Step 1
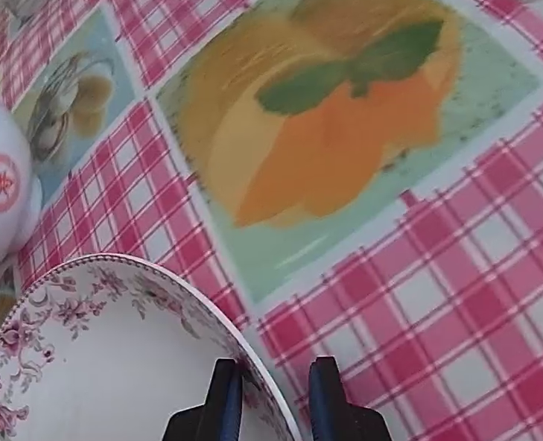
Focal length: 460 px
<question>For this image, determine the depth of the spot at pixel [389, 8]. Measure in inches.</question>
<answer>6.0 in.</answer>
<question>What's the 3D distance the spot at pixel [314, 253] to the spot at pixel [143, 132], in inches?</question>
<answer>4.2 in.</answer>
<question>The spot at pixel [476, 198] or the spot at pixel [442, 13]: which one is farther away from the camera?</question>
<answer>The spot at pixel [442, 13].</answer>
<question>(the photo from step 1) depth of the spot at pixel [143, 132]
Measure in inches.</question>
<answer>7.8 in.</answer>
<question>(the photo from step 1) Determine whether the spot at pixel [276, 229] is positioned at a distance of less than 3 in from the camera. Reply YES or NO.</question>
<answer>NO.</answer>
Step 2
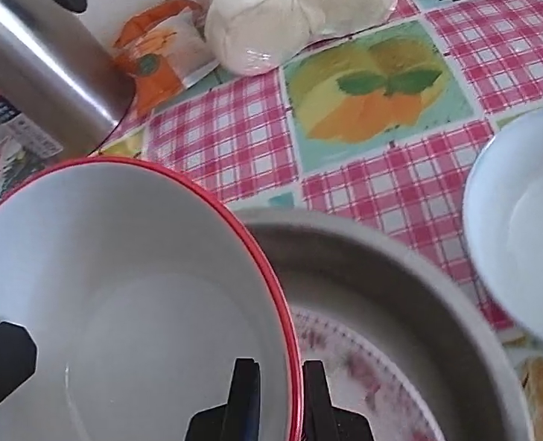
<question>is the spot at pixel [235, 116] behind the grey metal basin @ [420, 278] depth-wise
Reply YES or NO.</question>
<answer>YES.</answer>
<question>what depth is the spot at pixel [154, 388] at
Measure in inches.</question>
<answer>5.8 in.</answer>
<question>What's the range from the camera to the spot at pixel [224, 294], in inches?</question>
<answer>5.3 in.</answer>
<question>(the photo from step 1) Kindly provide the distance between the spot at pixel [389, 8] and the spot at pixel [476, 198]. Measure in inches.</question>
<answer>3.1 in.</answer>
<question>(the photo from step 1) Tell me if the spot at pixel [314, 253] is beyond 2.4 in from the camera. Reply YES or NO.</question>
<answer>YES.</answer>
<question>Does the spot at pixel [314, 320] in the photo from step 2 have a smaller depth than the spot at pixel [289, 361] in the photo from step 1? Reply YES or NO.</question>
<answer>NO.</answer>
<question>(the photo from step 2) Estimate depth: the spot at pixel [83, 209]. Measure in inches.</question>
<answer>5.2 in.</answer>
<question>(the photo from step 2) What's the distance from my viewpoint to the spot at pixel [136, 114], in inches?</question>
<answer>14.8 in.</answer>
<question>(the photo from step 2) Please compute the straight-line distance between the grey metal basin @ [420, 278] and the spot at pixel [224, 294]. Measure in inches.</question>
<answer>2.9 in.</answer>
